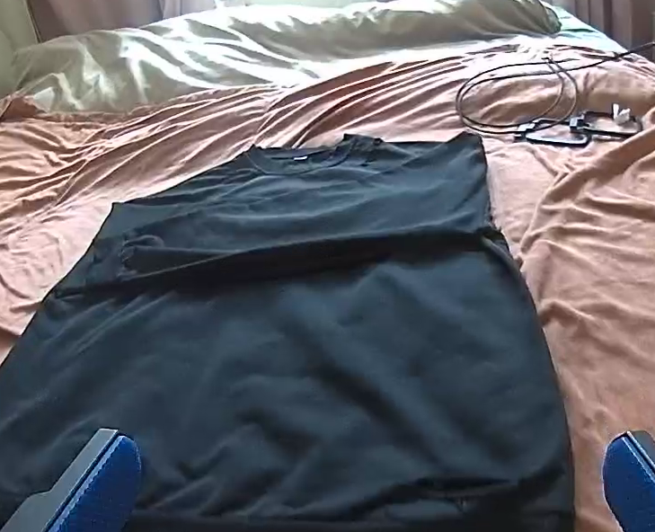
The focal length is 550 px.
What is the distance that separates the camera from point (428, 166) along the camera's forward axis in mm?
747

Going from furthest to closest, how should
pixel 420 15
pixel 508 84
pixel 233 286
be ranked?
pixel 420 15 → pixel 508 84 → pixel 233 286

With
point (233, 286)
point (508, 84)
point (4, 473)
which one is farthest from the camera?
point (508, 84)

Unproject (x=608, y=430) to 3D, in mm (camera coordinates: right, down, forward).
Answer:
(186, 109, 334)

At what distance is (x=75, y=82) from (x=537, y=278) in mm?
1263

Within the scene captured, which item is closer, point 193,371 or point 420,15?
point 193,371

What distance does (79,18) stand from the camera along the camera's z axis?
1.742 m

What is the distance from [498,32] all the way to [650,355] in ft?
3.955

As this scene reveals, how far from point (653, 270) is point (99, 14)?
191.4 cm

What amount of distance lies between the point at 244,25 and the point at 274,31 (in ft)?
0.266

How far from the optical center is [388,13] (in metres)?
1.297

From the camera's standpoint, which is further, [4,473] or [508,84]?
[508,84]

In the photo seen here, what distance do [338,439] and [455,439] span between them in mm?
77

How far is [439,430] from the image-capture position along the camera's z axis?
1.163 feet

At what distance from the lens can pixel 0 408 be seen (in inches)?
17.78

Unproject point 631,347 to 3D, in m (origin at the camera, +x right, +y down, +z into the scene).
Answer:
(0.229, 0.061, 0.384)

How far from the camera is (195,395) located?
43.2 centimetres

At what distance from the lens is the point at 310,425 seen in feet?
1.245

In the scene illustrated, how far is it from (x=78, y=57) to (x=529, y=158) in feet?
3.973

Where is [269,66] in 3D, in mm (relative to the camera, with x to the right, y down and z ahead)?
(-133, -447, 1225)

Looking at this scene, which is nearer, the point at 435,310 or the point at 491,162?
the point at 435,310

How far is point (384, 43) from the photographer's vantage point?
4.320ft

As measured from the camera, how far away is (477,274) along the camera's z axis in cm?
49.0
